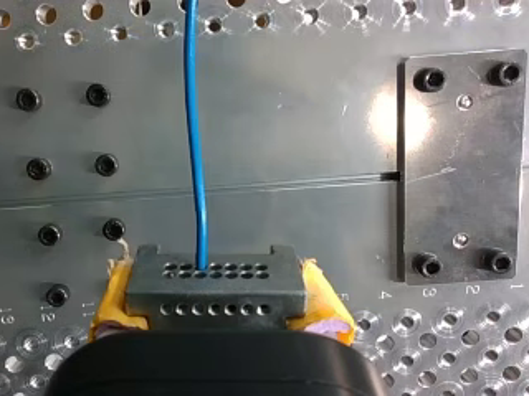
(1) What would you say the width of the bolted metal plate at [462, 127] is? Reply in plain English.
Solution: Measured across, the bolted metal plate at [462, 127] comes to 2.0 inches.
